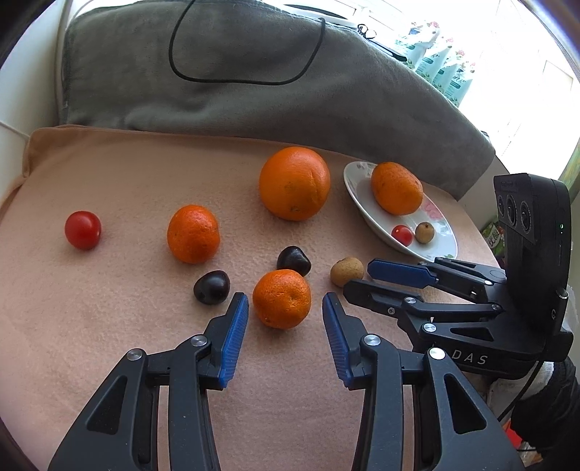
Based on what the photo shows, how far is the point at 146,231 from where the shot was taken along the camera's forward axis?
0.497 feet

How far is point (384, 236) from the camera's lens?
0.200 meters

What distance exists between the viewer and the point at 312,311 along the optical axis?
154 millimetres

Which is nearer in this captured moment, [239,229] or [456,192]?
[239,229]

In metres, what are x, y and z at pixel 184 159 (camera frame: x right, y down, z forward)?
(-0.113, -0.091, 0.219)

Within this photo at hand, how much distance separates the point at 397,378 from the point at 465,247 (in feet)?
1.237

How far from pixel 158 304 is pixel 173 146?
19.4cm

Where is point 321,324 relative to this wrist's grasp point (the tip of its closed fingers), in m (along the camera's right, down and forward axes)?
(0.025, 0.025, 0.019)

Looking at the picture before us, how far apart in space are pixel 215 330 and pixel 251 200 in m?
0.146

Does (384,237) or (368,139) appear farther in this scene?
(368,139)

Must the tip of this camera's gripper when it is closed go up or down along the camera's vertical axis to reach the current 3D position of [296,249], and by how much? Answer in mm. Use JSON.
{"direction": "up", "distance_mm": 29}

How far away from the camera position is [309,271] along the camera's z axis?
17.7cm

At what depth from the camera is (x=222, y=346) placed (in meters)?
0.074

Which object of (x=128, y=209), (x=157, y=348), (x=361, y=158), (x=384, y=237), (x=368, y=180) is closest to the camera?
(x=157, y=348)

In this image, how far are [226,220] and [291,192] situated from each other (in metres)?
0.060

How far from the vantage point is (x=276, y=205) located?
18.1 cm

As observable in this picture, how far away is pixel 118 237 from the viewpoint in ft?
0.456

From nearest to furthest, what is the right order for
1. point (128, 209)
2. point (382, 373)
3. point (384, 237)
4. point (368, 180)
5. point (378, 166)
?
1. point (382, 373)
2. point (128, 209)
3. point (384, 237)
4. point (378, 166)
5. point (368, 180)

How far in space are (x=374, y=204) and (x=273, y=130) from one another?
0.512ft

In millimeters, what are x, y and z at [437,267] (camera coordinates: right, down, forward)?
(123, 22, 150)

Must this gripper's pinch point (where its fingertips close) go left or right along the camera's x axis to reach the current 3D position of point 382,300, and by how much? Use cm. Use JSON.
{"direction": "right", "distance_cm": 6.2}

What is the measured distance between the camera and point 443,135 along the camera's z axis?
0.293 meters

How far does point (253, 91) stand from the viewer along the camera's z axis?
0.213m

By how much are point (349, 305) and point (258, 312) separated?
0.077 metres

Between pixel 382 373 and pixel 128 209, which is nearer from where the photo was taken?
pixel 382 373

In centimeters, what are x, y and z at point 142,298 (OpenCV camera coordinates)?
(-9.3, 3.7, 12.0)

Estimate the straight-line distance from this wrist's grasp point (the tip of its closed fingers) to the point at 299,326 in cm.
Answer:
2.8
